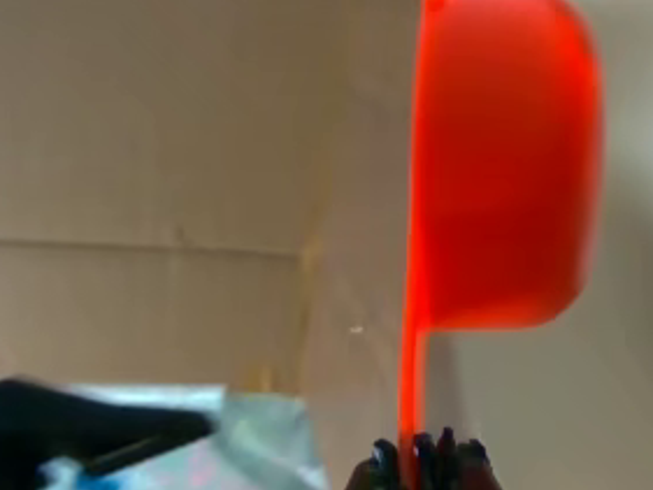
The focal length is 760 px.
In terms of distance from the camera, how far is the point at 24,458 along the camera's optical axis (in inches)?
12.22

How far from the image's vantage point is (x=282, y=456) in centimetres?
112.5

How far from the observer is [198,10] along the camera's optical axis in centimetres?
89.1

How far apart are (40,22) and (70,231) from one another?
0.248m

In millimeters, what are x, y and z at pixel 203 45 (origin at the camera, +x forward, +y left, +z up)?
(906, 142, 236)

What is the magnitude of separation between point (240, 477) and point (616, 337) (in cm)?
96.2

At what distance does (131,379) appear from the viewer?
1044mm

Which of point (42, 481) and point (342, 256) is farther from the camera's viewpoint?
point (342, 256)

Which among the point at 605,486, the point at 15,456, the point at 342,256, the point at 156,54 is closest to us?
the point at 605,486

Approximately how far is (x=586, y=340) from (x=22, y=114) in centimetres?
81.2

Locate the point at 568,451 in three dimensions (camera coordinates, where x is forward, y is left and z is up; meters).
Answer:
(0.218, -0.072, -0.061)

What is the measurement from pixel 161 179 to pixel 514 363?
2.523 feet

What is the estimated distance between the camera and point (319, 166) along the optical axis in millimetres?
980

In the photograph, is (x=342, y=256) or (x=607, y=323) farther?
(x=342, y=256)

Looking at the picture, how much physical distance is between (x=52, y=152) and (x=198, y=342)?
12.15 inches

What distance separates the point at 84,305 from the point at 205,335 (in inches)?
6.23

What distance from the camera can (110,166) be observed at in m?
0.939

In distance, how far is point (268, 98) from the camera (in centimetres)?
93.9

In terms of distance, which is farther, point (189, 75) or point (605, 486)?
point (189, 75)

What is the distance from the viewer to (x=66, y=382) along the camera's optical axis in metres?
1.030

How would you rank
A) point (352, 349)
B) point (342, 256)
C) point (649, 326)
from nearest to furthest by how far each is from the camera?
point (649, 326)
point (352, 349)
point (342, 256)

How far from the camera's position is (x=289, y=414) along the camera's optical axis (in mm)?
1102

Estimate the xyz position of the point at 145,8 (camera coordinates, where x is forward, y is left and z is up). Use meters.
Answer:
(0.882, 0.204, 0.271)
